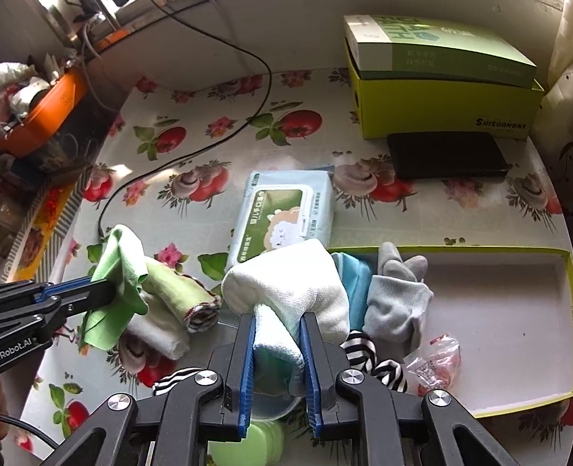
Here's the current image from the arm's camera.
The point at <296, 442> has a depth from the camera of 21.7 cm.
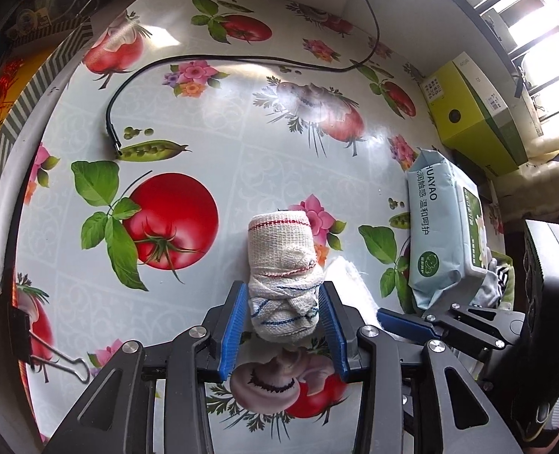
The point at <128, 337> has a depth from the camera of 11.9 cm.
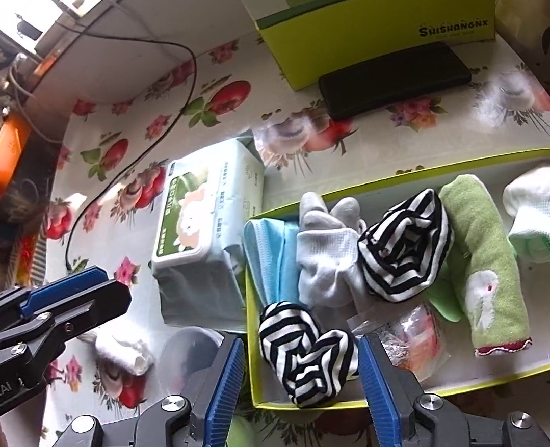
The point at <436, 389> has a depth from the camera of 16.9 cm.
